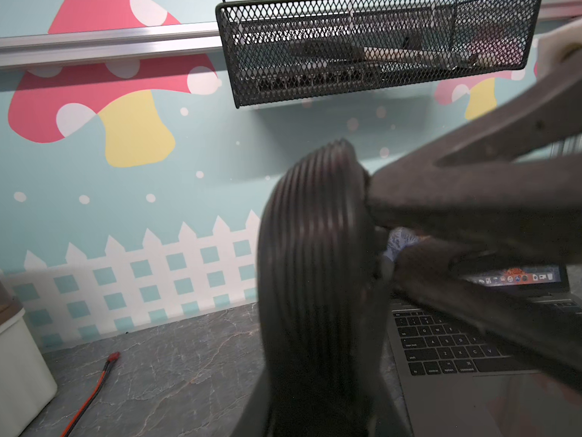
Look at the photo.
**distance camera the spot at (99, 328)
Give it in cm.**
52.3

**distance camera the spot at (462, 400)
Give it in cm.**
26.6

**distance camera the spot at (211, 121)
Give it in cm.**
43.5

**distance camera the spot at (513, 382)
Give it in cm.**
27.6

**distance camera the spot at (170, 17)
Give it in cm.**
38.7

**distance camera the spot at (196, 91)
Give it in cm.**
41.9

